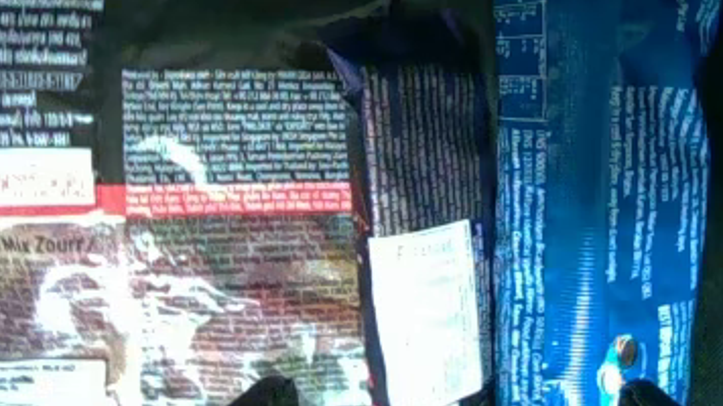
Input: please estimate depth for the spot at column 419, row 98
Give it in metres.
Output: 0.139 m
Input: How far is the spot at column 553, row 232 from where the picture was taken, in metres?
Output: 0.127 m
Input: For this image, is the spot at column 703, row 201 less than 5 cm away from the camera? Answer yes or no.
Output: No
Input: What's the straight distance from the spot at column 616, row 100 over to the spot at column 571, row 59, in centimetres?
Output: 1.2 cm
